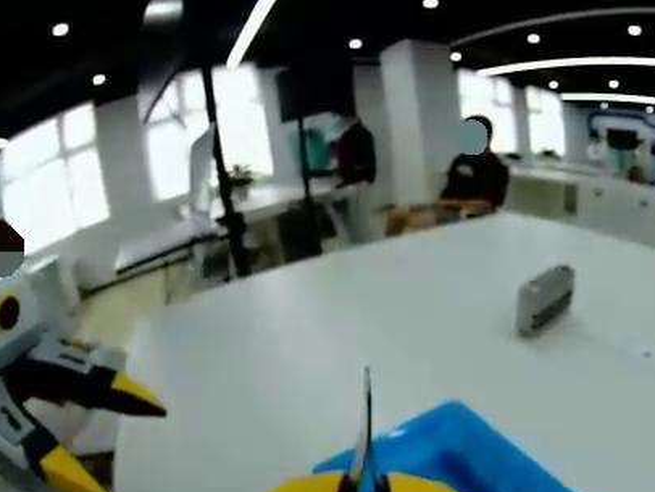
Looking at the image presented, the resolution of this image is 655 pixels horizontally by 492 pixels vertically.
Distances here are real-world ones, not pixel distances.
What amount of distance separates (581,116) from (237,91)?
226.75 inches

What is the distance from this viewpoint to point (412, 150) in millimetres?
3689

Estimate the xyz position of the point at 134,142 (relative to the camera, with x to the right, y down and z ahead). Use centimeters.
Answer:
(-226.0, -129.6, 344.3)

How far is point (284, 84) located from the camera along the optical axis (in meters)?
1.786

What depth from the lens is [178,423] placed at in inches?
12.32

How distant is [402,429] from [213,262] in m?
2.096

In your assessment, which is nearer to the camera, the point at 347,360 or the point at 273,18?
the point at 347,360

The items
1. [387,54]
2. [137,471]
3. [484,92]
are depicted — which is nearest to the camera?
[137,471]

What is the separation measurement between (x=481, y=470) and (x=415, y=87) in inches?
148.63

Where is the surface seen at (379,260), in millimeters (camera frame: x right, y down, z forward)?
(113, 31, 730)

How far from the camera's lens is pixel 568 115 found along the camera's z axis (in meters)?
4.866

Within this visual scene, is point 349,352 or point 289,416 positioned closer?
point 289,416

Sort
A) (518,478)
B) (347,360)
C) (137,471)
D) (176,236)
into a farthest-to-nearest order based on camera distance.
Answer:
(176,236), (347,360), (137,471), (518,478)

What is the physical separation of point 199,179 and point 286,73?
117.5 centimetres

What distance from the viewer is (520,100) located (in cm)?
485.9

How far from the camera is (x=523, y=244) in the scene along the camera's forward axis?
722mm

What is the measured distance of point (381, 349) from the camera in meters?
0.401

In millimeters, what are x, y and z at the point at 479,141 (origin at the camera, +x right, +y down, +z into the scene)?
(887, -664, 1847)

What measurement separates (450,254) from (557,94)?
651.8cm

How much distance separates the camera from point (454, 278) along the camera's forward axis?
1.910 ft

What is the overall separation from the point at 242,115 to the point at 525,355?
13.615ft

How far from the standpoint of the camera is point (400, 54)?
11.061 ft

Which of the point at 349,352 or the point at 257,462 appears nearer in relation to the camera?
the point at 257,462
